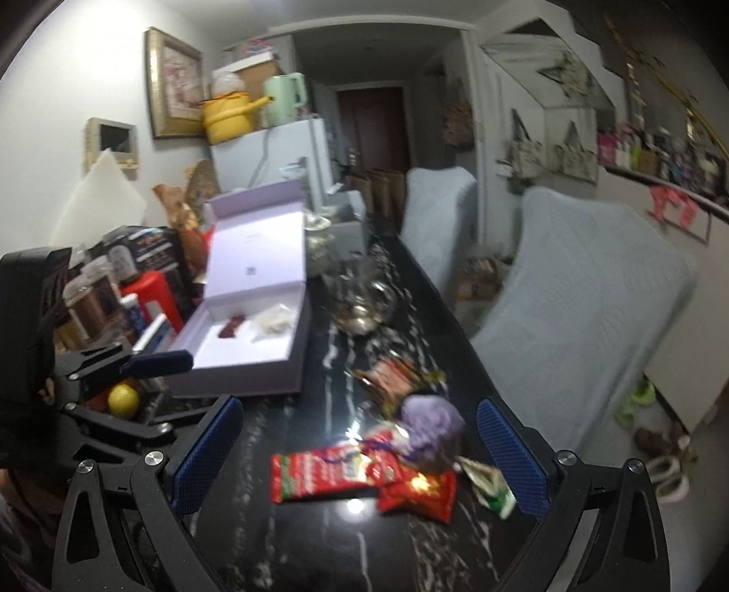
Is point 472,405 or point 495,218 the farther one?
point 495,218

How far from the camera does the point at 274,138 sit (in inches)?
40.98

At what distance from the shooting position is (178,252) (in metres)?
0.543

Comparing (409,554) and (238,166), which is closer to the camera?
(409,554)

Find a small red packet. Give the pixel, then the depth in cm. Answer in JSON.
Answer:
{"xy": [420, 494], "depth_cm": 20.1}

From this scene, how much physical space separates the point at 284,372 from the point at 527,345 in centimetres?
47.7

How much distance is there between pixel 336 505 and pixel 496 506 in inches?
6.03

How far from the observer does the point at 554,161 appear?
1759mm

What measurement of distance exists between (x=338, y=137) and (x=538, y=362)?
12.613ft

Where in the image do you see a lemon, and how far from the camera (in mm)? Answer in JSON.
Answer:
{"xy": [123, 399], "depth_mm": 305}

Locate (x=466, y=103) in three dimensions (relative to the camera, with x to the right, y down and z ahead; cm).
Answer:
(80.0, -153.2, 177.9)

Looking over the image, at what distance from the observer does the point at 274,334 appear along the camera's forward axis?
0.489m

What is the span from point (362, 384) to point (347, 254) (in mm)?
462

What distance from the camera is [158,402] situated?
0.354 metres

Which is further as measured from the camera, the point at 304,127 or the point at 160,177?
the point at 304,127

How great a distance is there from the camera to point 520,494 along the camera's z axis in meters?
0.064

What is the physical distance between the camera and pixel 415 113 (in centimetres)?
326.3

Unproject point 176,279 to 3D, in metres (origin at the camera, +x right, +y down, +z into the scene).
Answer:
(-0.425, -0.043, 0.547)

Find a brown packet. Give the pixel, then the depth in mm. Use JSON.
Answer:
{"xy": [394, 374], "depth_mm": 313}

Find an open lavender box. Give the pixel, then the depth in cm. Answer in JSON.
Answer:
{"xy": [236, 378], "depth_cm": 35.0}

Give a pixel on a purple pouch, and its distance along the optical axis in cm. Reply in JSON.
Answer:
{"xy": [431, 427], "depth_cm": 23.2}

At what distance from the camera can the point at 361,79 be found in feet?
9.915

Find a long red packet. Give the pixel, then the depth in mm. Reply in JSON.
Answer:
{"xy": [325, 476], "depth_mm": 236}
